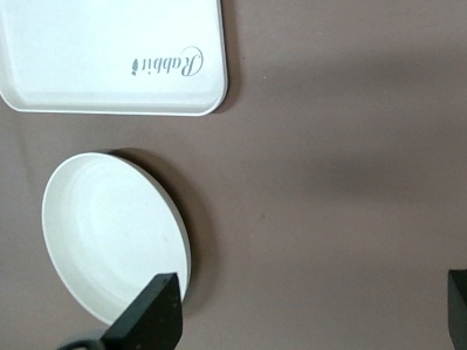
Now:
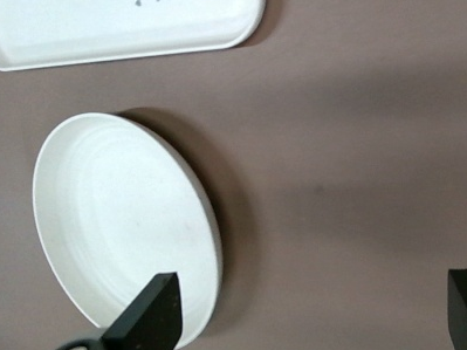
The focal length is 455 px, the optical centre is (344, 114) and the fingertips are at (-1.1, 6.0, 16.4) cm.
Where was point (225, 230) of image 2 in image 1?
[194, 241]
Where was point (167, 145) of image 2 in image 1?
[152, 179]
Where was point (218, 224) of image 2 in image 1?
[188, 235]
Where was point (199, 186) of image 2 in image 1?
[174, 208]
